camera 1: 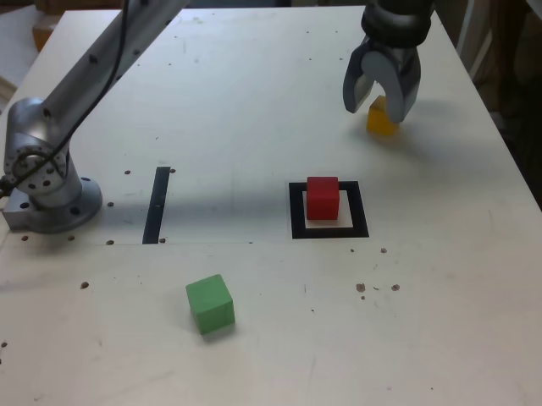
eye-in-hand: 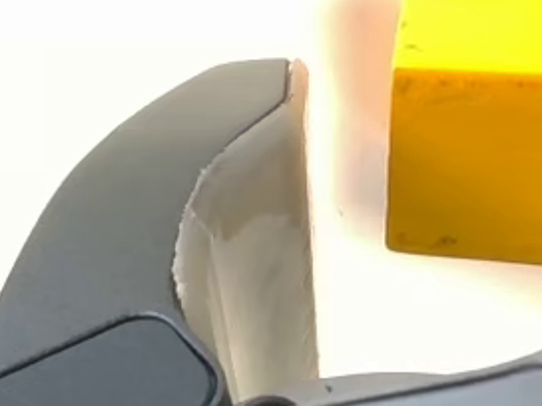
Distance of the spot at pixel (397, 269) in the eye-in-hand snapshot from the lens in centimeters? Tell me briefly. Close to 19.9cm.
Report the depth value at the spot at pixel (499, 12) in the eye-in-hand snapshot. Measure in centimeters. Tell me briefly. It's 13.3cm away.
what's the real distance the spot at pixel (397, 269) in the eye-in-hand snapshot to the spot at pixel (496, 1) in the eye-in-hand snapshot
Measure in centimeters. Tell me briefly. Approximately 8.1cm.
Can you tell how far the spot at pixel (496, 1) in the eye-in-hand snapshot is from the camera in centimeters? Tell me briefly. Estimated at 13.9cm.
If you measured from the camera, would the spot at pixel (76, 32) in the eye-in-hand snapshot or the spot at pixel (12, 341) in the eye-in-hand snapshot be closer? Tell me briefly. The spot at pixel (12, 341) in the eye-in-hand snapshot is in front.
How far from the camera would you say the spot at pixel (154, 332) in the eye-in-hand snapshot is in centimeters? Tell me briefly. It's about 7.4cm away.
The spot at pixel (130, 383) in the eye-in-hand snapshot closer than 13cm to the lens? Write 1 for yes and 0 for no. 1
